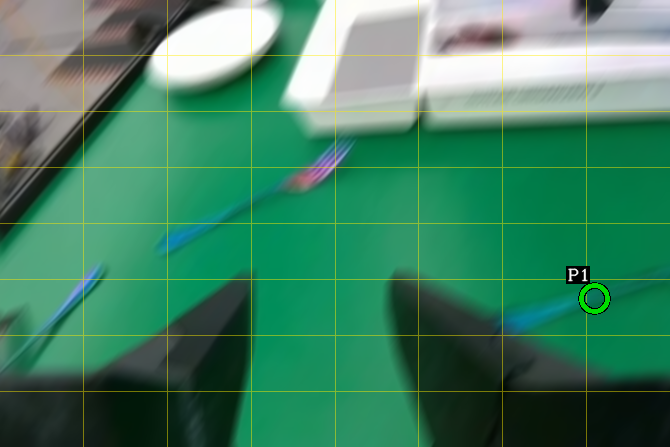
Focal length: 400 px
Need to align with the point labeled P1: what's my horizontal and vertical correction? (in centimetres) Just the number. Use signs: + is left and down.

(-18.0, 7.0)

